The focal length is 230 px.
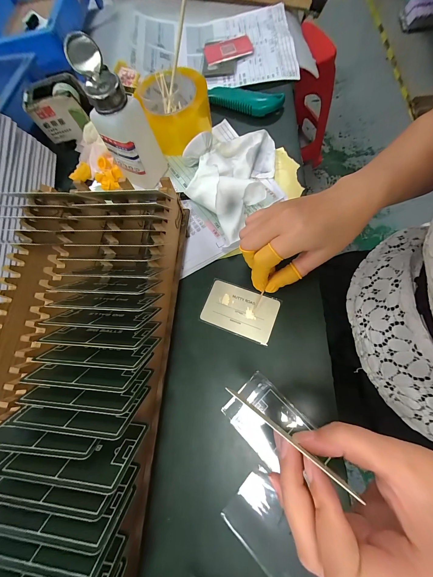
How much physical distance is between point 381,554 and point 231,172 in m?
0.359

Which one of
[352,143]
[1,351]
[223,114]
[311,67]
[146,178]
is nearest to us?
[1,351]

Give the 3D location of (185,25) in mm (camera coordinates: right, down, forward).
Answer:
(-60, -506, 441)

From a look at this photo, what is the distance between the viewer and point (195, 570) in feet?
0.671

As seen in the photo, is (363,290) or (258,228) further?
(363,290)

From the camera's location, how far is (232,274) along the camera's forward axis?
293 mm

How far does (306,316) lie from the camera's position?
0.879ft

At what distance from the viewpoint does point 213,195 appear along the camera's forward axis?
0.989ft

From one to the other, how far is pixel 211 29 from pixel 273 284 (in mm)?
537

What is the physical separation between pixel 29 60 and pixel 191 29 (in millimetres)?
293

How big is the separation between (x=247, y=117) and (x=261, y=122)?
0.024m

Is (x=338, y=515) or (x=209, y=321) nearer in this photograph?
(x=338, y=515)

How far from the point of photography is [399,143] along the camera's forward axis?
0.275 meters

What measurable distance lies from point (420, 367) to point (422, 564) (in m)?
0.238

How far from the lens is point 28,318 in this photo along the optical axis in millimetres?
288

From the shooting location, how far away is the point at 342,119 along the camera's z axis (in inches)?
49.50

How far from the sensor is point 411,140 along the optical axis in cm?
26.9

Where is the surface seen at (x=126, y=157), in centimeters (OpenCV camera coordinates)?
(-11.7, -17.0, 29.8)

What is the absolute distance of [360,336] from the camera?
0.343 metres

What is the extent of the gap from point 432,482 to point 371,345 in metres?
0.227

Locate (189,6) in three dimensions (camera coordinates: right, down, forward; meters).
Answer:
(-0.055, -0.581, 0.473)

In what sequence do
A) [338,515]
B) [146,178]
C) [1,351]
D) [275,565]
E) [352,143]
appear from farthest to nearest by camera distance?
[352,143]
[146,178]
[1,351]
[275,565]
[338,515]
